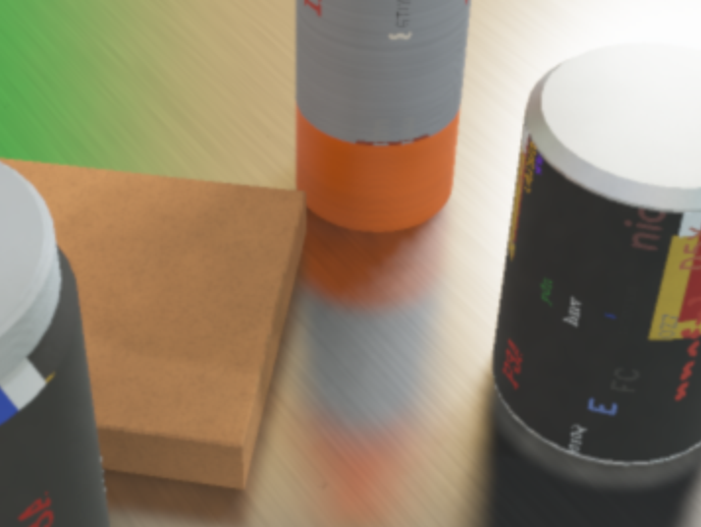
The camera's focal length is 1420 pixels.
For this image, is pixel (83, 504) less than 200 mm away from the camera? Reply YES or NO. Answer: NO.
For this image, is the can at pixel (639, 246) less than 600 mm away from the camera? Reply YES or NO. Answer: YES.
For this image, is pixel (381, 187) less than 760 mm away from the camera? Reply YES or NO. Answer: YES.
